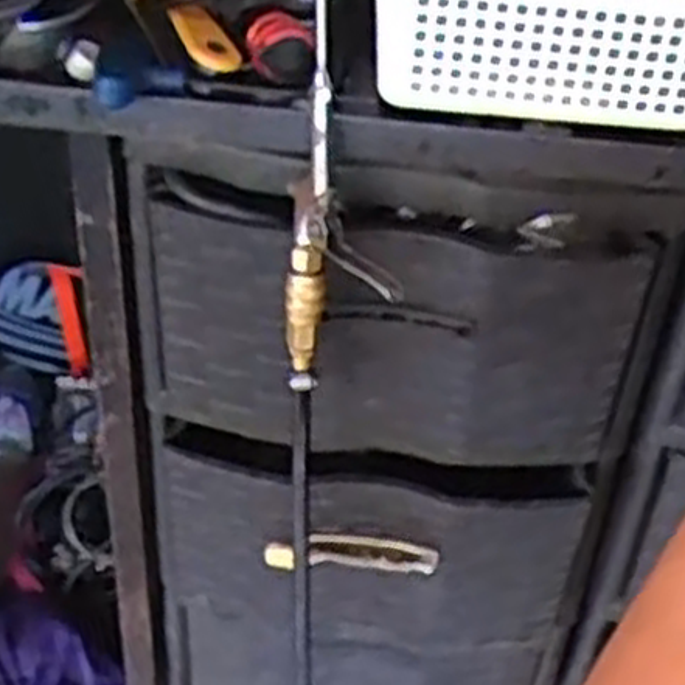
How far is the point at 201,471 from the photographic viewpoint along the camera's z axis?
83.6 cm

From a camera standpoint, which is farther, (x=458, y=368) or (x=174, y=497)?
(x=174, y=497)

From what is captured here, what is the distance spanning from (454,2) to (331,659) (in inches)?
24.72

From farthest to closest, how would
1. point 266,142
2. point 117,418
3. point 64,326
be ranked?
point 64,326 → point 117,418 → point 266,142

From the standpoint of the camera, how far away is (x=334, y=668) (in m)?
1.056

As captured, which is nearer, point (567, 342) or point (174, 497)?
point (567, 342)

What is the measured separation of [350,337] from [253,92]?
0.170m

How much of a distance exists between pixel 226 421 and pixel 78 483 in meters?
0.610

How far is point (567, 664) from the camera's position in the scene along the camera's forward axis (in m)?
1.034

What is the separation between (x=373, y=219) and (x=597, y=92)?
0.500 feet

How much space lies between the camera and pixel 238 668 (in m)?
1.048

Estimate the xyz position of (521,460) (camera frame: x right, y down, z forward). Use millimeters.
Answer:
(119, 79, 821)

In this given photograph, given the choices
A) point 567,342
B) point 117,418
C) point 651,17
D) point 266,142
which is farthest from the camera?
point 117,418

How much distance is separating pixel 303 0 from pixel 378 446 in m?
0.297

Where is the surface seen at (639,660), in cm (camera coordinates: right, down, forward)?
(9.5, 10.1, 39.3)

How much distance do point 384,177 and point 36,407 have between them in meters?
0.836

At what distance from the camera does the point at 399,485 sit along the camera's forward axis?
825mm

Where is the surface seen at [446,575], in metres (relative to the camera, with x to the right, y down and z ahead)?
(0.075, 0.167, 0.893)

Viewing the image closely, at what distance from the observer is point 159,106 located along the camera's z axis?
0.659 meters

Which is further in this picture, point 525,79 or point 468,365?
point 468,365

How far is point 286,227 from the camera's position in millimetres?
696

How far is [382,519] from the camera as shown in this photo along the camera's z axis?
33.59 inches

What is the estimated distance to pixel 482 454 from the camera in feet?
2.673
